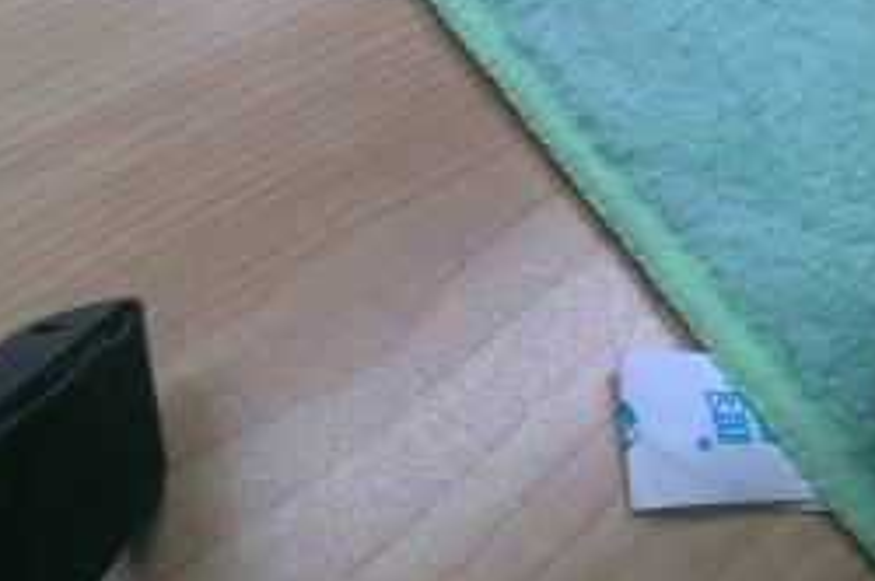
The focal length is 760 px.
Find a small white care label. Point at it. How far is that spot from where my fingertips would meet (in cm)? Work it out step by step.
Where the fingertips would meet: at (513, 306), depth ≈ 10.8 cm
Small white care label: at (705, 456), depth ≈ 9.7 cm
Ahead = object depth - fingertip depth = 9.7 - 10.8 = -1.1 cm
Right of the fingertips ≈ 2.4 cm
Down from the fingertips ≈ 2.0 cm
Total distance = √(ahead² + right² + down²) = √((-1.1)² + 2.4² + 2.0²) = 3.3 cm
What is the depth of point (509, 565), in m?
0.092
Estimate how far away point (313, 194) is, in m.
0.112
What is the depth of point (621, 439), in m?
0.099
